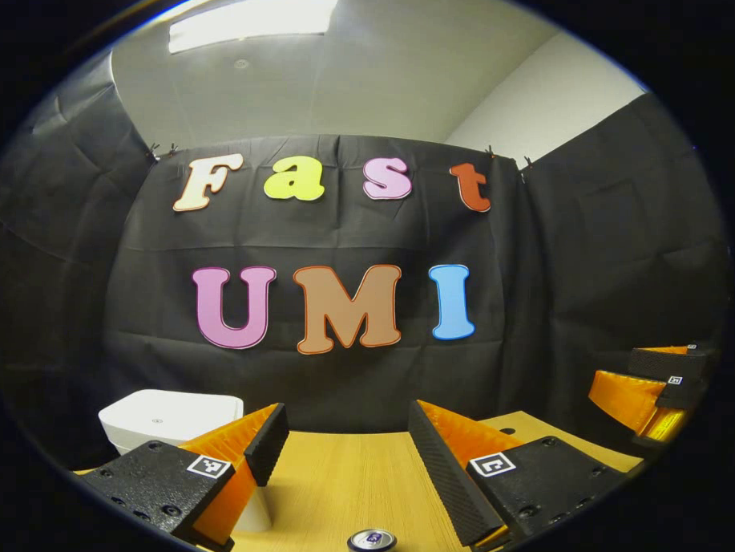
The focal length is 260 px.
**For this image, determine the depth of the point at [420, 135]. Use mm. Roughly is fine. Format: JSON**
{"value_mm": 1841}

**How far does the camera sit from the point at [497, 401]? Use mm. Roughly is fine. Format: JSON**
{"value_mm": 699}

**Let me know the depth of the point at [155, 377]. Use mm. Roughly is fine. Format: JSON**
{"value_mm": 600}

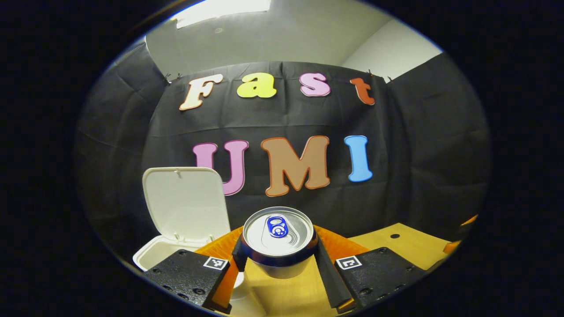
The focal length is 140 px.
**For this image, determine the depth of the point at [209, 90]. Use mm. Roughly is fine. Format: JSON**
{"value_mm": 671}

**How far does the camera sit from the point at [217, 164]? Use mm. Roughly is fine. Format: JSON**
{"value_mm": 634}

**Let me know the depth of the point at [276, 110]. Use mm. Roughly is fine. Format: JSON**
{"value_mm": 678}

